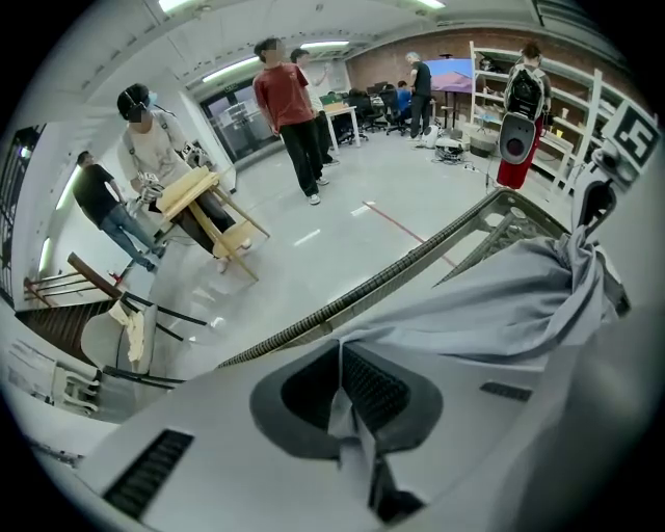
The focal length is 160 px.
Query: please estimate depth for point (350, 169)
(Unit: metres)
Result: 1.91
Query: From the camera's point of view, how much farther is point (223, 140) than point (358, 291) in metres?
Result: 2.91
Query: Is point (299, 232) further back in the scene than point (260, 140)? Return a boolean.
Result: false
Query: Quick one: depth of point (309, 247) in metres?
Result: 1.22
